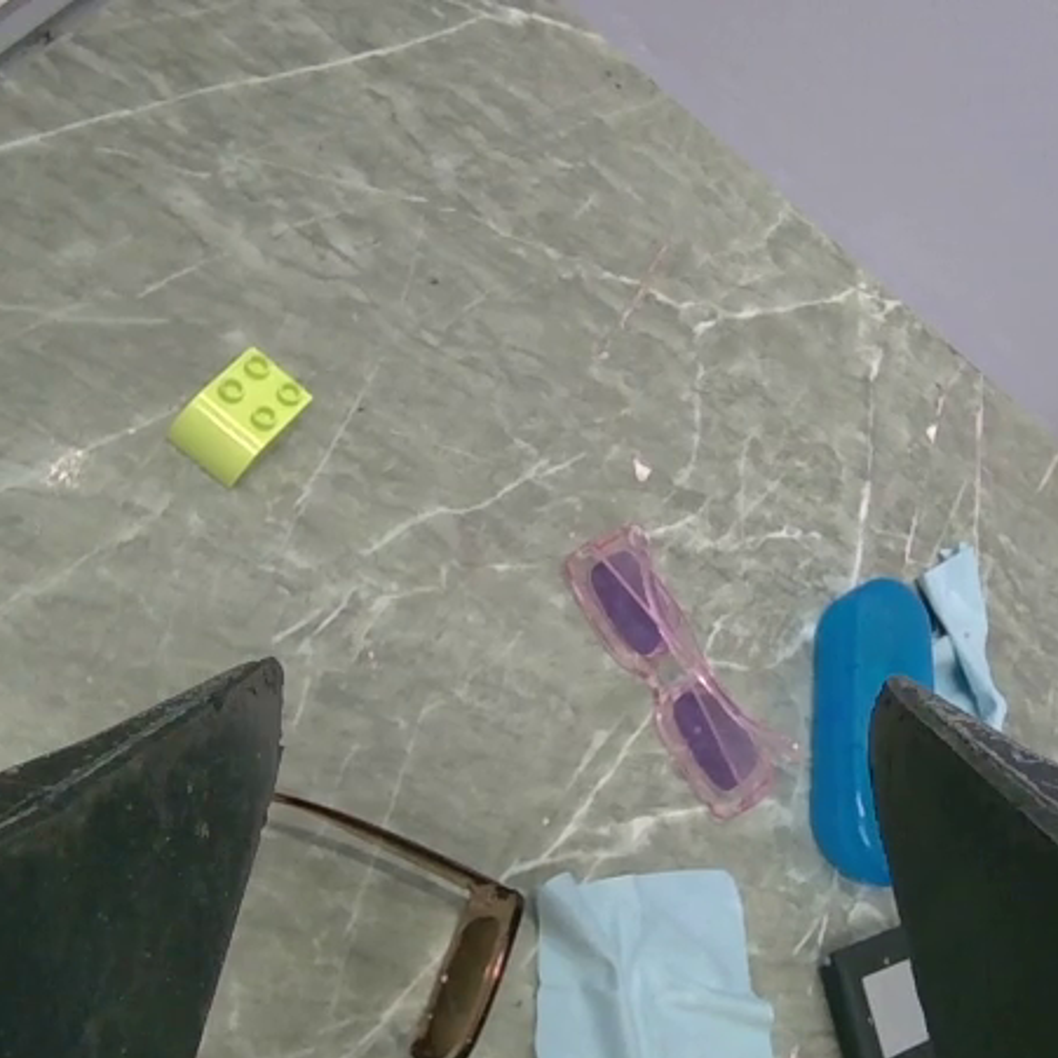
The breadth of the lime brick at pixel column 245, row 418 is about 1.3 in.
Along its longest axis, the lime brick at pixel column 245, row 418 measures 2.0 in.
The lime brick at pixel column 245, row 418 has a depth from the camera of 15.7 in.
